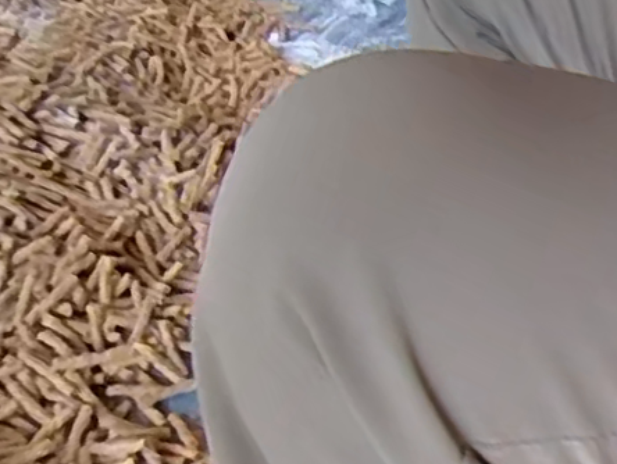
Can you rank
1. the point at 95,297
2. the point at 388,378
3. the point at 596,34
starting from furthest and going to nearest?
the point at 95,297 > the point at 596,34 > the point at 388,378

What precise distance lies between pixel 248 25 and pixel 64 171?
408 mm

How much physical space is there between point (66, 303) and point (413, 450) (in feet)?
1.945

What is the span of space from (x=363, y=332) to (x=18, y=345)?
0.592m

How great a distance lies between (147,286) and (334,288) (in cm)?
60.2

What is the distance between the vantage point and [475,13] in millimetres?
497

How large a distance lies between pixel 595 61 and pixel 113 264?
460mm

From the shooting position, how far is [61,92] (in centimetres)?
89.1

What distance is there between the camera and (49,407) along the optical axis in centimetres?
68.7

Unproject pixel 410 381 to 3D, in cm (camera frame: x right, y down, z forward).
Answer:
(2.2, 3.1, 16.5)

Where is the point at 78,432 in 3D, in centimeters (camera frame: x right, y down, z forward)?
(-16.7, 15.1, 65.9)

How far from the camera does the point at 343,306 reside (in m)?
0.166

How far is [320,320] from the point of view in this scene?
16.8 cm

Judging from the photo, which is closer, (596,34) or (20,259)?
(596,34)

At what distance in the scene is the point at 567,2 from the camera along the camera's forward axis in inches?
17.84

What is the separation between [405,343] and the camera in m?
0.164

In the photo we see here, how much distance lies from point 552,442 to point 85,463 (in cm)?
54.1

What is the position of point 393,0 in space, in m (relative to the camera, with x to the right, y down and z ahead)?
(0.130, -0.347, 1.185)

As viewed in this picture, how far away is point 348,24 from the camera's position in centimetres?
116.0

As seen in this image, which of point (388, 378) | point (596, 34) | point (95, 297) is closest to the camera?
point (388, 378)

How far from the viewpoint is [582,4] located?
44.9 cm

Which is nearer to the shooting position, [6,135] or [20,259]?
[20,259]

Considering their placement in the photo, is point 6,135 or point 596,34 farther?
point 6,135
